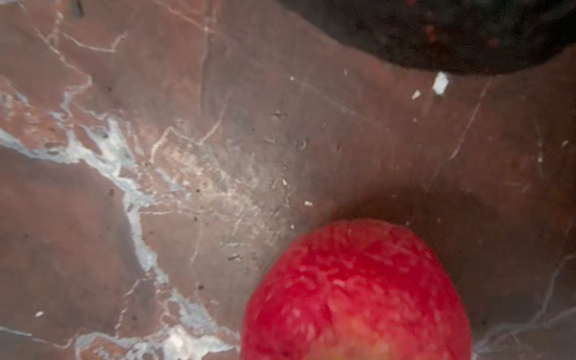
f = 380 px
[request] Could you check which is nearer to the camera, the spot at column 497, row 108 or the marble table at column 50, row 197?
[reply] The spot at column 497, row 108 is the nearer one.
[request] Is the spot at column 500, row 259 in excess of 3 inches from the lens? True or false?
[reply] True
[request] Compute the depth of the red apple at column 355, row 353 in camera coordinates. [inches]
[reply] Somewhere near 2.7 inches.
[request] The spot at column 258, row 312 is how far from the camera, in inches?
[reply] It's 3.2 inches away.
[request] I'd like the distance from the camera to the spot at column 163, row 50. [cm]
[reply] The depth is 11.4 centimeters.
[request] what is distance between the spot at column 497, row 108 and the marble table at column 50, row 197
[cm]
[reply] approx 13.8 centimeters
